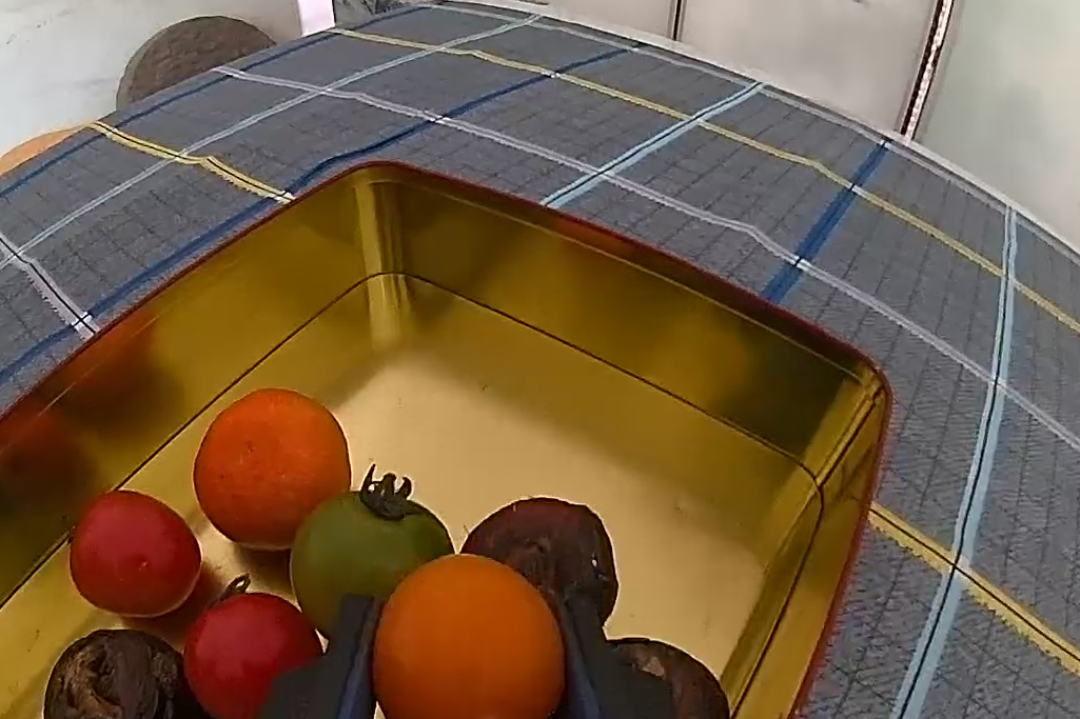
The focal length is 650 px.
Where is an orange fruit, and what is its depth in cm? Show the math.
Location: (467, 660)
Endpoints: (373, 658), (564, 658)
Apparent size = 564 − 373 = 191 px
Actual size ≈ 3.2 cm
Distance from the camera = focal length × actual size / apparent size = 650 × 3.2 / 191 = 10.9 cm
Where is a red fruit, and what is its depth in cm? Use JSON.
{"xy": [133, 546], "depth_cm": 13.8}
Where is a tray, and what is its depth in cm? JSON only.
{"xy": [496, 347], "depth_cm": 21.1}
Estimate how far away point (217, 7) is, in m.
1.275
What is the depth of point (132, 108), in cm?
38.7
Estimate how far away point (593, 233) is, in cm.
17.1
